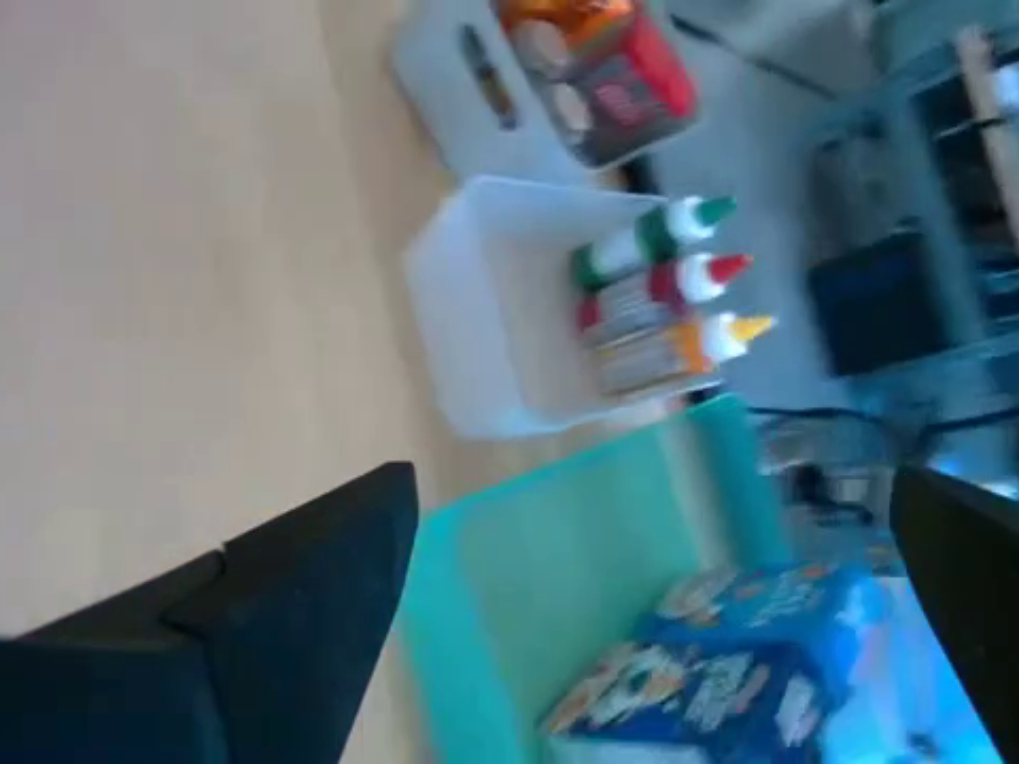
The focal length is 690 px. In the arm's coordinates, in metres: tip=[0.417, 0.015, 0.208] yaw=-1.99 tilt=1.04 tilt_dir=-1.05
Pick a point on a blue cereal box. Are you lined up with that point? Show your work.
Blue cereal box: pixel (674, 703)
Where the gripper would land if lowered straight down: (192, 594)
Offset right in the image ≈ 0.196 m
Offset up in the image ≈ -0.039 m
Image right, in the arm's axes = (cos(yaw), sin(yaw)) = (cos(-1.99), sin(-1.99)) = (-0.407, -0.913)
Image up, in the arm's axes = (-sin(yaw), cos(yaw)) = (0.913, -0.407)
Move = offset right × image right + offset up × image up = 0.196 × (-0.407, -0.913) + (-0.039) × (0.913, -0.407) = (-0.115, -0.163) m
Goal = tip + move = (0.417, 0.015) + (-0.115, -0.163) = (0.302, -0.148) m
Length of the move = √((-0.115)² + (-0.163)²) = 0.199 m
Lined up (within 0.02 m)? 0.199 ≥ 0.02, so no
